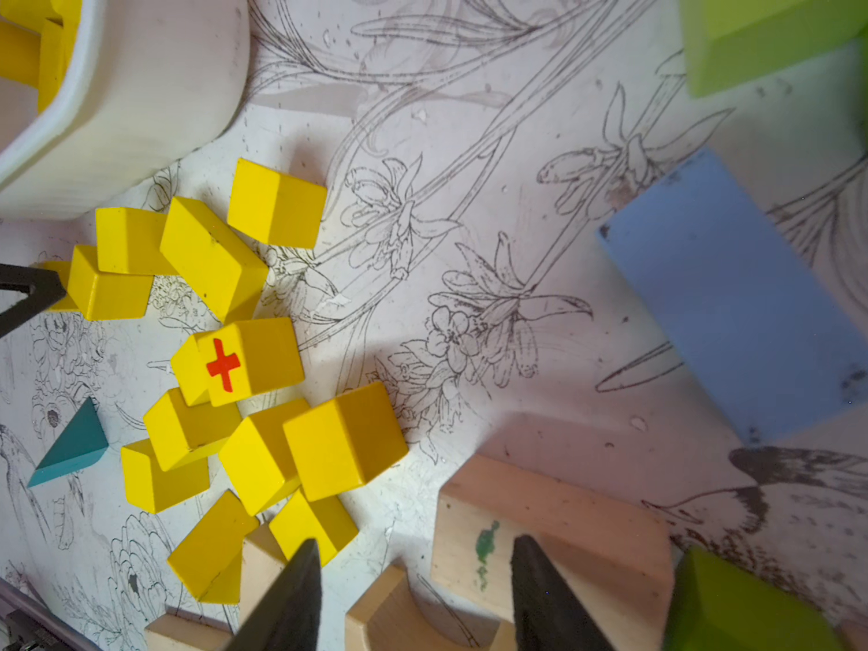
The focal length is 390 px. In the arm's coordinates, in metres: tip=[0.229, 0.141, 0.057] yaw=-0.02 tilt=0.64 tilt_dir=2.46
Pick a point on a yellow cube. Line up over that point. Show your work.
Yellow cube: at (346, 439)
Going straight down, the gripper lands at: (455, 520)
Error right in the picture ≈ -0.039 m
Error up in the picture ≈ 0.016 m
Picture right, in the arm's axes = (cos(yaw), sin(yaw)) = (cos(-0.02), sin(-0.02)) = (1.000, -0.020)
Picture up, in the arm's axes = (-sin(yaw), cos(yaw)) = (0.020, 1.000)
Move = error right × picture right + error up × picture up = -0.039 × (1.000, -0.020) + 0.016 × (0.020, 1.000) = (-0.039, 0.017) m
New position = tip + move = (0.229, 0.141) + (-0.039, 0.017) = (0.190, 0.158) m
Length of the move = √((-0.039)² + 0.017²) = 0.043 m
Lined up before moving (within 0.02 m)? 0.043 ≥ 0.02, so no
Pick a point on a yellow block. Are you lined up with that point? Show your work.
Yellow block: at (219, 266)
Going straight down, the gripper lands at: (455, 520)
Error right in the picture ≈ -0.123 m
Error up in the picture ≈ 0.074 m
Picture right, in the arm's axes = (cos(yaw), sin(yaw)) = (cos(-0.02), sin(-0.02)) = (1.000, -0.020)
Picture up, in the arm's axes = (-sin(yaw), cos(yaw)) = (0.020, 1.000)
Move = error right × picture right + error up × picture up = -0.123 × (1.000, -0.020) + 0.074 × (0.020, 1.000) = (-0.122, 0.076) m
New position = tip + move = (0.229, 0.141) + (-0.122, 0.076) = (0.107, 0.217) m
Length of the move = √((-0.122)² + 0.076²) = 0.144 m
Lined up (within 0.02 m)? 0.144 ≥ 0.02, so no
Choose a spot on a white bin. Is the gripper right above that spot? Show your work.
White bin: at (157, 73)
Going straight down, the gripper lands at: (455, 520)
Error right in the picture ≈ -0.113 m
Error up in the picture ≈ 0.136 m
Picture right, in the arm's axes = (cos(yaw), sin(yaw)) = (cos(-0.02), sin(-0.02)) = (1.000, -0.020)
Picture up, in the arm's axes = (-sin(yaw), cos(yaw)) = (0.020, 1.000)
Move = error right × picture right + error up × picture up = -0.113 × (1.000, -0.020) + 0.136 × (0.020, 1.000) = (-0.110, 0.138) m
New position = tip + move = (0.229, 0.141) + (-0.110, 0.138) = (0.119, 0.279) m
Length of the move = √((-0.110)² + 0.138²) = 0.176 m
Lined up (within 0.02 m)? 0.176 ≥ 0.02, so no
